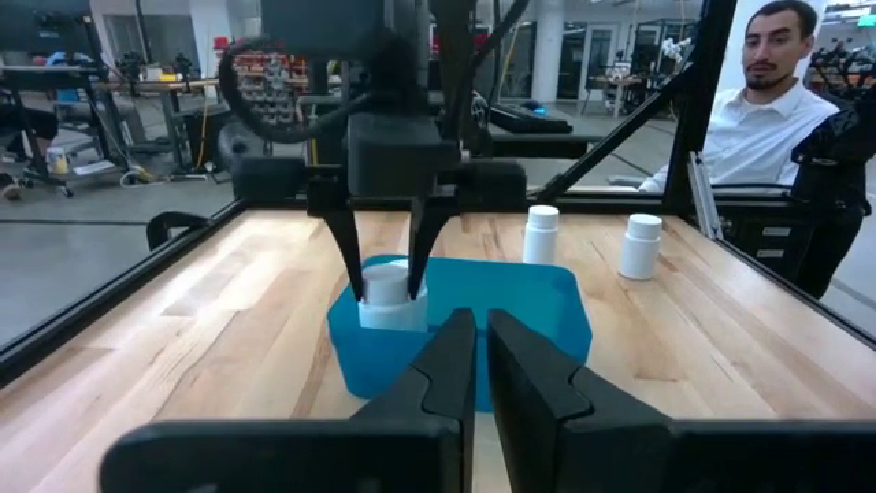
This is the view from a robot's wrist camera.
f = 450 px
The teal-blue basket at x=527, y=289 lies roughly 32 centimeters from the fingertips.
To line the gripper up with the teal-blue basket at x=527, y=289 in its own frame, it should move 7 centimeters right and 12 centimeters down.
